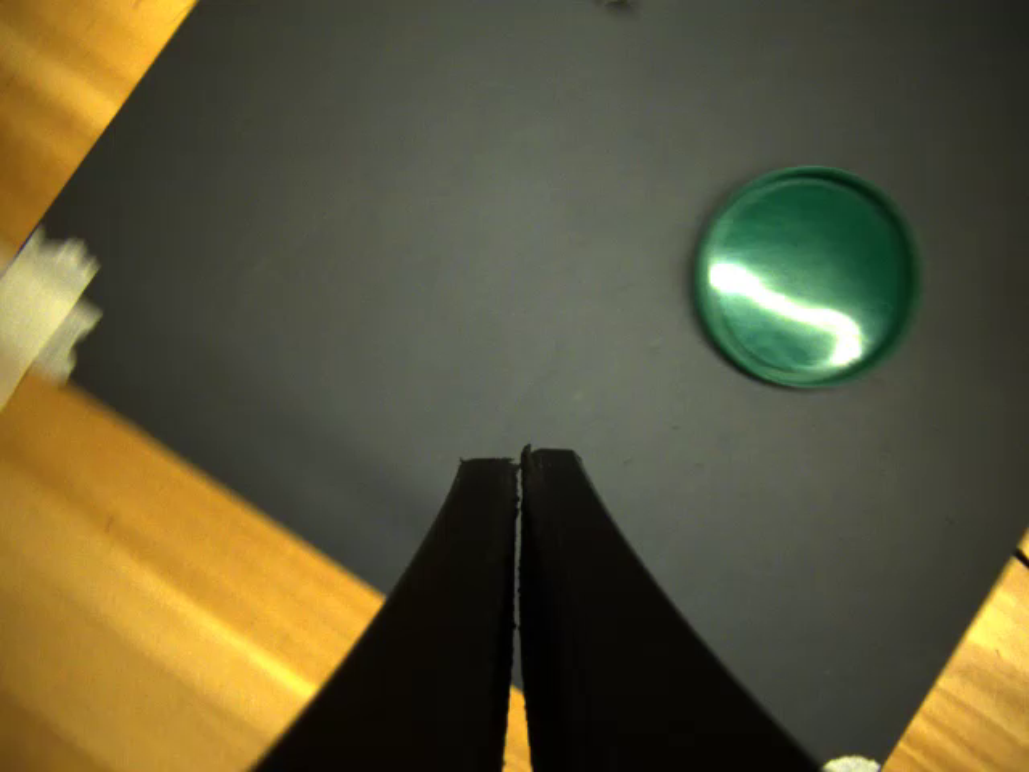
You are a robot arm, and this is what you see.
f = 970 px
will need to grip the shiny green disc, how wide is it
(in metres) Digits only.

0.078

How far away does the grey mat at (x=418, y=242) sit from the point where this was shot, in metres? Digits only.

0.339

